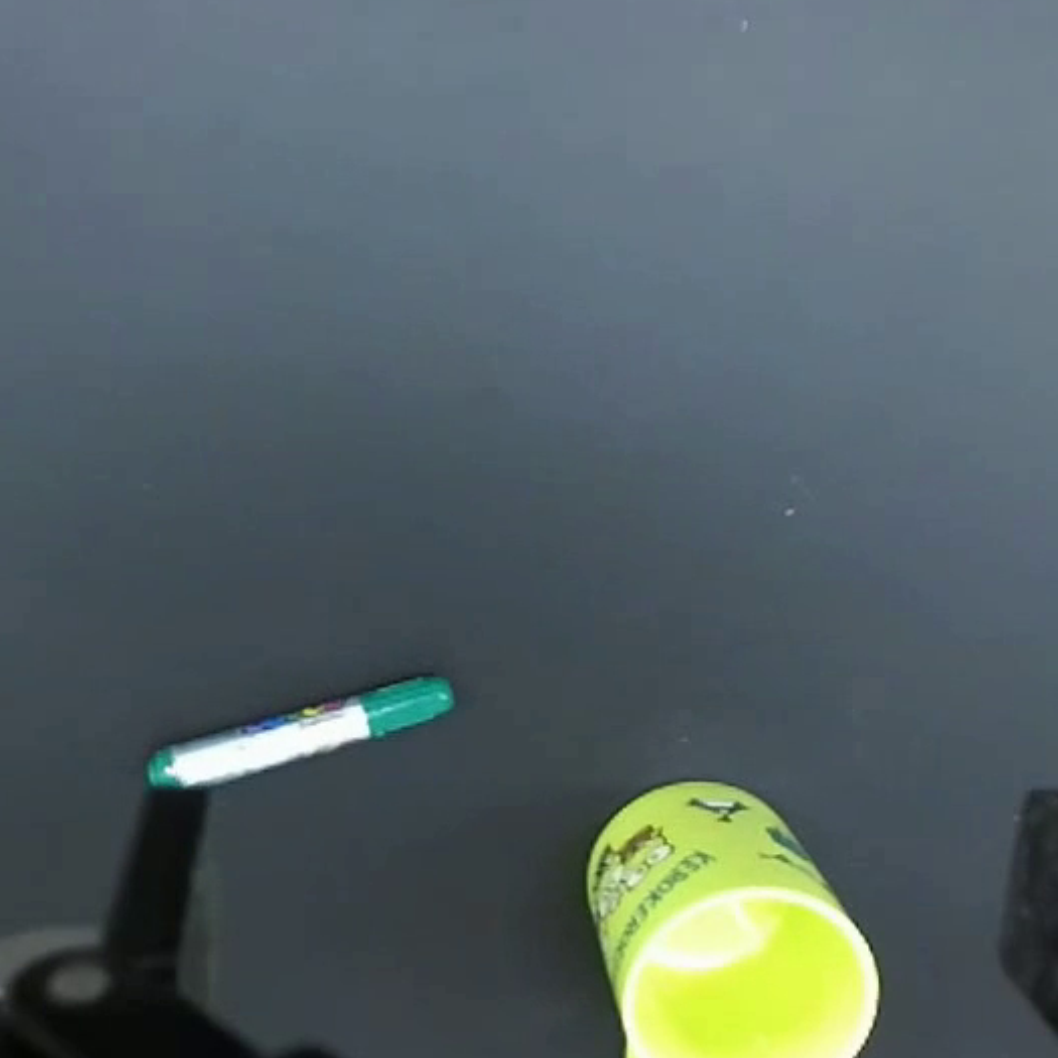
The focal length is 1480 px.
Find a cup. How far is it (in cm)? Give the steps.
Position in the image: (744, 976)
Opposite edges: (609, 975), (854, 927)
Size in pixels = √((854 - 609)² + (975 - 927)²) = 250 px
Physical size ≈ 8.7 cm
Depth = focal length · physical size / size in pixels = 1480 · 8.7 / 250 = 51.5 cm
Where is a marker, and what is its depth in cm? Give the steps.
Position in the image: (232, 754)
Opposite edges: (150, 777), (452, 691)
Size in pixels = √((452 - 150)² + (777 - 691)²) = 314 px
Physical size ≈ 12.0 cm
Depth = focal length · physical size / size in pixels = 1480 · 12.0 / 314 = 56.6 cm
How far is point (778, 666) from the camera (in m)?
0.564
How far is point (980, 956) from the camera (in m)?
0.603
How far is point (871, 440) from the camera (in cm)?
53.6
